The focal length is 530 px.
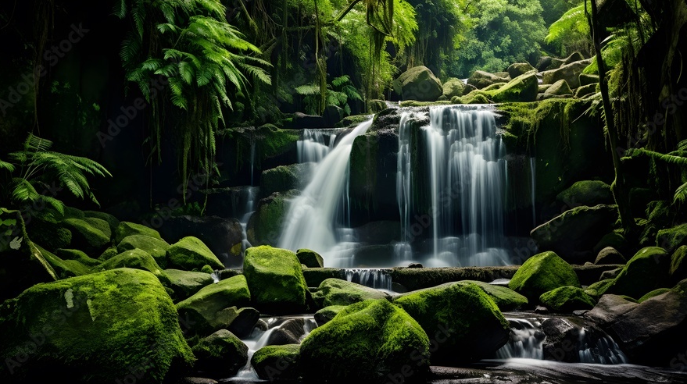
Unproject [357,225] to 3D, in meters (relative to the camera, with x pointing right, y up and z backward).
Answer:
(0.35, -0.83, -13.26)

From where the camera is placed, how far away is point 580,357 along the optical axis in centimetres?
637

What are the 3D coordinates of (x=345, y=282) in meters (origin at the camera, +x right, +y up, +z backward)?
(0.04, -1.39, -8.10)

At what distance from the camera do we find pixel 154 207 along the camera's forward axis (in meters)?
12.9

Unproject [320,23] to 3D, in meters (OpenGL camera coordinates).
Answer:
(-0.61, 4.60, -14.45)

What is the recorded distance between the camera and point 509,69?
2493cm

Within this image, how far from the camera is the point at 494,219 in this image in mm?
12262

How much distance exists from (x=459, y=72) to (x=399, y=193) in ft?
61.7

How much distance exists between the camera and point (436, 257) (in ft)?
39.3

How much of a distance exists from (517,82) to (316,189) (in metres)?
7.20

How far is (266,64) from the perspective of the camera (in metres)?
13.5

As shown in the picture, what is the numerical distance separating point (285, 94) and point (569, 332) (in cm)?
1119

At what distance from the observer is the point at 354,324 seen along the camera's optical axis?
5.49 metres

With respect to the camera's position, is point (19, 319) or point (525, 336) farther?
point (525, 336)

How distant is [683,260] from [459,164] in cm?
570

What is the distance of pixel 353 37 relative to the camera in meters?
16.6

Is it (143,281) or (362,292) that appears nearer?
(143,281)

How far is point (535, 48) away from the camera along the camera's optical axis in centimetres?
3026

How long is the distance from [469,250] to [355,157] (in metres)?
3.57

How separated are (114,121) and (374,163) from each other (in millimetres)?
6017

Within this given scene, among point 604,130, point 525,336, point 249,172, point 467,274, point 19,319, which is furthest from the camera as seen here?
point 249,172

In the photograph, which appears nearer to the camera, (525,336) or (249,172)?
(525,336)

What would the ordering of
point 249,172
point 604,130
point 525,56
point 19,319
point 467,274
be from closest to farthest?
point 19,319 → point 467,274 → point 604,130 → point 249,172 → point 525,56
